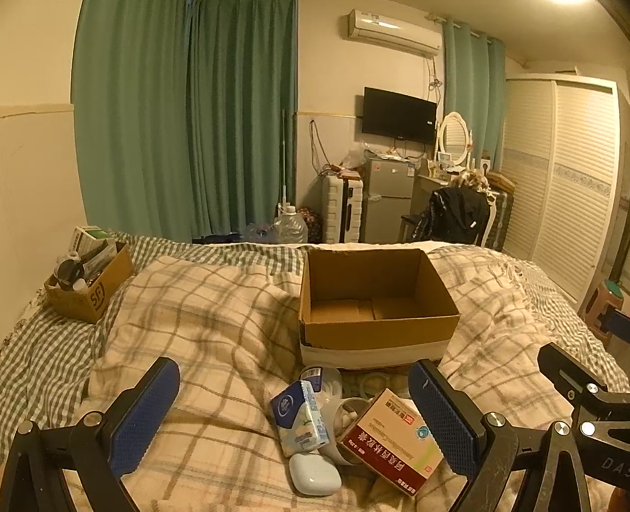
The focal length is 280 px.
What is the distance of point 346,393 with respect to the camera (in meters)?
0.359

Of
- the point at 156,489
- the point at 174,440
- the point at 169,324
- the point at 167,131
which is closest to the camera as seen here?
the point at 156,489

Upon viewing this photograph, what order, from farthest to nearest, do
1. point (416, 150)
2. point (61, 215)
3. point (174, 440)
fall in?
1. point (416, 150)
2. point (61, 215)
3. point (174, 440)

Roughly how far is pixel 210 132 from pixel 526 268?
2.368m

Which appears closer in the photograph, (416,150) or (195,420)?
(195,420)

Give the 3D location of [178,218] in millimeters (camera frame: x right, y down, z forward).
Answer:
(-998, -297, 1861)

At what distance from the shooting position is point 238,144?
219.2 cm

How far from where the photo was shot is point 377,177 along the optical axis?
6.778 feet

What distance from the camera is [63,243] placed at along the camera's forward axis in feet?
1.885

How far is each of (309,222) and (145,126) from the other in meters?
1.410

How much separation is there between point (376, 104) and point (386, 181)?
72.9 cm

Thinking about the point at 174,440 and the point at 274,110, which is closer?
the point at 174,440

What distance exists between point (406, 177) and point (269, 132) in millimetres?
1206

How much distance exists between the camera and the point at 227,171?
2.295 m

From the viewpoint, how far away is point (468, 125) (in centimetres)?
225.0

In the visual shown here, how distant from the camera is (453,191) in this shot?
1.480m

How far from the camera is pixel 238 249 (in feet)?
2.351

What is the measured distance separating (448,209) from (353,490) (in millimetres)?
1543

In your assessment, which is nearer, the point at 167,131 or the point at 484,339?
the point at 484,339

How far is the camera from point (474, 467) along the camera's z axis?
5.0cm

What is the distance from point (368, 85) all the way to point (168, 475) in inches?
104.30

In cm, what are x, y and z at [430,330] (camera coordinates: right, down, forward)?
(15.3, 9.4, 33.2)

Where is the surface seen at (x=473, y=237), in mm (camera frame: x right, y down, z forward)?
(949, -129, 1470)
